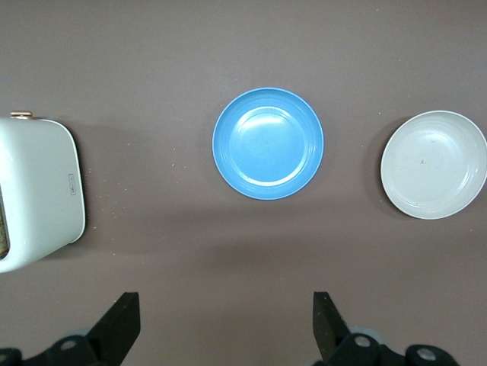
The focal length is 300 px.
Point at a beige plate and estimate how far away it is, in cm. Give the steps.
Location: (434, 165)
Opposite edges: (433, 110), (433, 219)
Apparent span = 219 − 110 = 109 px
Real span ≈ 19.8 cm
Distance = focal length × real span / apparent span = 300 × 19.8 / 109 = 54.5 cm
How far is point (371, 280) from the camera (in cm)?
58.7
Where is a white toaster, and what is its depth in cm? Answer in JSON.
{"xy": [38, 191], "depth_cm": 43.3}
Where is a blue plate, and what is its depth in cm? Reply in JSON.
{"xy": [268, 144], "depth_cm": 54.2}
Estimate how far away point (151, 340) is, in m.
0.608
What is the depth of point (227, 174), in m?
0.540
